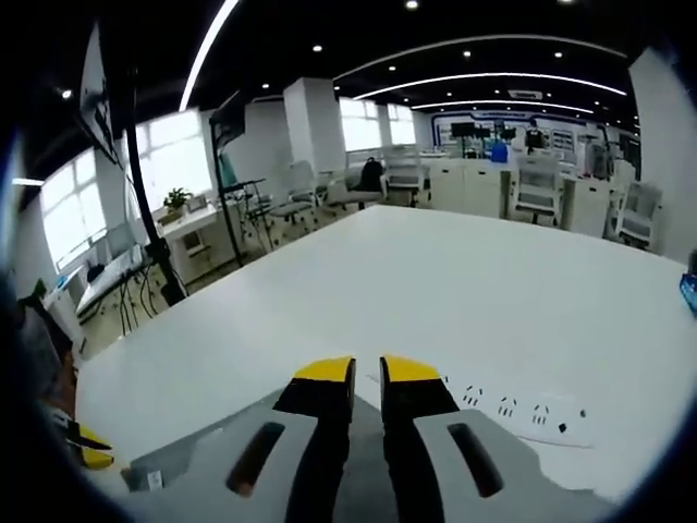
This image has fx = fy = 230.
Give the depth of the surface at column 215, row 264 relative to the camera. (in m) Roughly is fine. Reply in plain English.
The camera sees the surface at column 215, row 264 at a depth of 2.59 meters.
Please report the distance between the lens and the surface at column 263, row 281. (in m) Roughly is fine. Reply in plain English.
The distance from the camera to the surface at column 263, row 281 is 0.47 meters.
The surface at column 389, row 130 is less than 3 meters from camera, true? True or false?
False
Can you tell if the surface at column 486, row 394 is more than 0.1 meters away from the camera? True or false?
True
